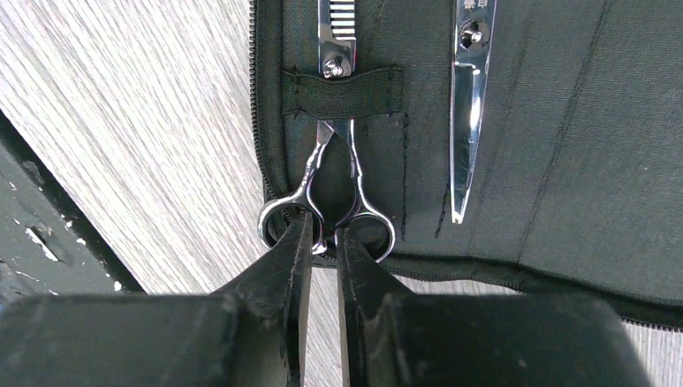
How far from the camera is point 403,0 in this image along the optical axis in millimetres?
115

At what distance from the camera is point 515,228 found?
0.156 metres

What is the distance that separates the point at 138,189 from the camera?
152 mm

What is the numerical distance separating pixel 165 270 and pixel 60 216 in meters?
0.048

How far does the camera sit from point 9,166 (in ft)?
0.474

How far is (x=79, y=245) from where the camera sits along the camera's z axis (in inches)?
6.46

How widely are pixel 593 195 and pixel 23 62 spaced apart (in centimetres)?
21.0

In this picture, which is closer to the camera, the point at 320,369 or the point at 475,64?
the point at 475,64

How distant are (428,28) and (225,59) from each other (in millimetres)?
67

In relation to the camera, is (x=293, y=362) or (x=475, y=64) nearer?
(x=293, y=362)

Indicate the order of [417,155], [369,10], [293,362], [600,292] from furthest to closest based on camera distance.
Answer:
[600,292] > [417,155] > [369,10] > [293,362]

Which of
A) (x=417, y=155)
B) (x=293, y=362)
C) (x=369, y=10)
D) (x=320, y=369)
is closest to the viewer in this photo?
(x=293, y=362)

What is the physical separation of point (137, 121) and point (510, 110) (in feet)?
0.438

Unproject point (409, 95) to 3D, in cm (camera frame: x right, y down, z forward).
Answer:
(2.3, -3.3, 13.1)

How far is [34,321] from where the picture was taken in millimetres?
32

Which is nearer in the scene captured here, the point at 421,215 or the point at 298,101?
the point at 298,101

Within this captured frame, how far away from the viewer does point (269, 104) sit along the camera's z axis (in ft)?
0.430

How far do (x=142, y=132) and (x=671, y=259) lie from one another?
0.692ft

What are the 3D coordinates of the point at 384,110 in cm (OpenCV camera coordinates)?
(1.5, -2.8, 13.0)

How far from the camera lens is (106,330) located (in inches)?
1.26

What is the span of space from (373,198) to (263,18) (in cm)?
7.5

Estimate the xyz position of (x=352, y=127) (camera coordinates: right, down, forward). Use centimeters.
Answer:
(0.4, -2.3, 13.4)

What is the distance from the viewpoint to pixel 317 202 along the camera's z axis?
150 millimetres
